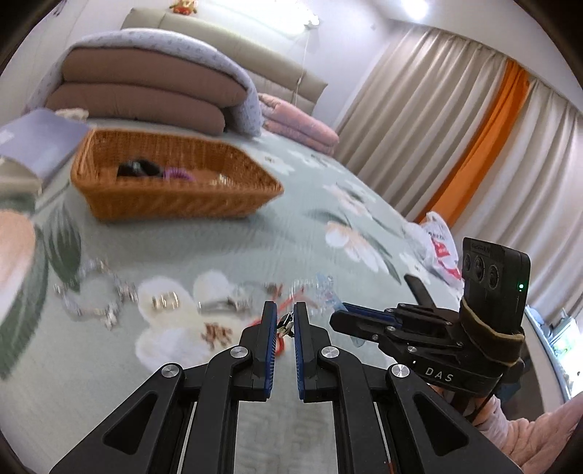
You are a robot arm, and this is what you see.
Q: Compute the depth of point (404, 257) in camera coordinates.
A: ~613 mm
Q: How far off is point (157, 309) from point (404, 257)?
A: ~647 mm
Q: How much depth separates point (162, 351) from point (444, 108)?
A: ~1112 mm
Q: Report the depth value at point (272, 138).
A: ~1083 mm
Q: Find the distance between point (137, 253) and point (444, 108).
A: ~2170 mm
Q: What's the depth to point (137, 253)?
A: ~192 mm
